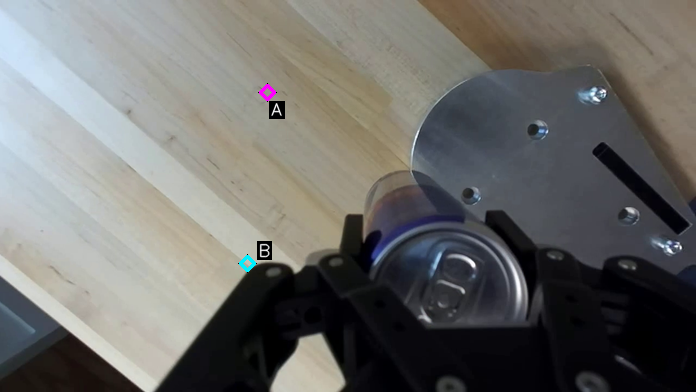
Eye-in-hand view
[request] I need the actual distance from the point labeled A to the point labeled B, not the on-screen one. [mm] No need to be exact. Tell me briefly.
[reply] Estimated: 157 millimetres.
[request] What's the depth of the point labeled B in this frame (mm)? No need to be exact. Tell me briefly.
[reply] Maybe 373 millimetres.
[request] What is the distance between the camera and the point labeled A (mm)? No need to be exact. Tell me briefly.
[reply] Roughly 339 millimetres from the viewpoint.
